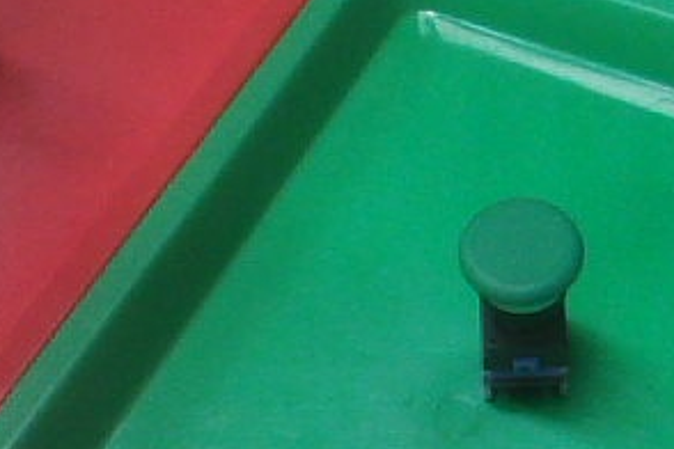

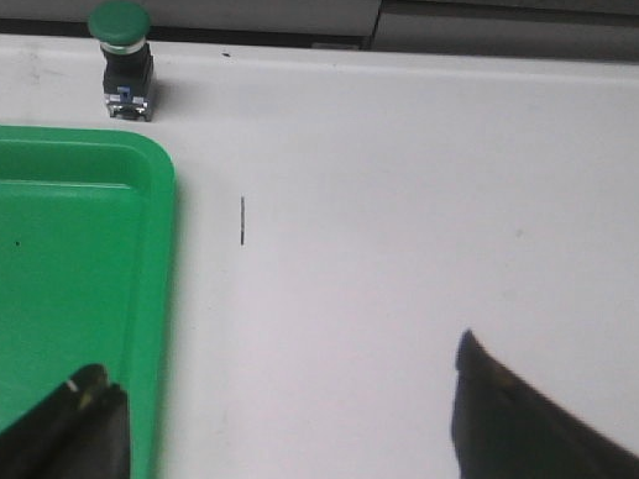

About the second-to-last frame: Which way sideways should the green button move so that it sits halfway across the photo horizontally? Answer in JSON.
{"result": "left"}
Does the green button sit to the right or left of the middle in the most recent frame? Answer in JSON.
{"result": "left"}
